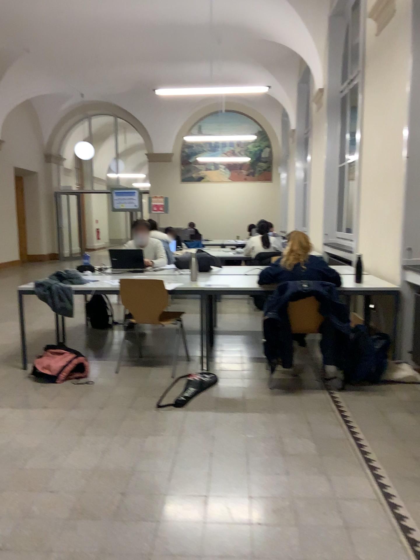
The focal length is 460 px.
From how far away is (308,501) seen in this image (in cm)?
212

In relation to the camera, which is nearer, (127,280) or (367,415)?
(367,415)

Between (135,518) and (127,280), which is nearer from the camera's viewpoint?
(135,518)

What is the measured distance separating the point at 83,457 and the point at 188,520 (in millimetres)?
791

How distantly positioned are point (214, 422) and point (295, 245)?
1505 mm

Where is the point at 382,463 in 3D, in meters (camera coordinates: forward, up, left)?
(2.44, -1.00, -0.91)

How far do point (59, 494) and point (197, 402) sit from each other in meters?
1.23

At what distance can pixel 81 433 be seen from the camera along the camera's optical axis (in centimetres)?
278

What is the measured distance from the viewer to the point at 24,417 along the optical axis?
3.01 m

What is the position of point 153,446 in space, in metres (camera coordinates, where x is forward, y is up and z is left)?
(2.62, -0.97, 0.32)

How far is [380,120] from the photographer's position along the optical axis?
14.1ft

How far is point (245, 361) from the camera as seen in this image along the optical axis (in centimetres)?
416

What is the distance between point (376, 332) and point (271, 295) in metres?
1.11

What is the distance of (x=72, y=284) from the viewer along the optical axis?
401cm

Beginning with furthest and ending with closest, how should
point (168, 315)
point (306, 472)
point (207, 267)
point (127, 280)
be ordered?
1. point (207, 267)
2. point (168, 315)
3. point (127, 280)
4. point (306, 472)

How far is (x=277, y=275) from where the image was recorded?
143 inches

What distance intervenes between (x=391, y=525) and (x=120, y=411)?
1.78 metres

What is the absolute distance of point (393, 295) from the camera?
386 centimetres

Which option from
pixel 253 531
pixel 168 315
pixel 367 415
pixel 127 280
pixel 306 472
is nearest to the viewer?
pixel 253 531

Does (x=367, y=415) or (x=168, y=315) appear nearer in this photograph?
(x=367, y=415)

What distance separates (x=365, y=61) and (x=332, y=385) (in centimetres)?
330

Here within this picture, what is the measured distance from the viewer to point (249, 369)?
392cm

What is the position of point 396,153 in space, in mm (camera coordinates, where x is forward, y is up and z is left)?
(3736, 971, -1503)
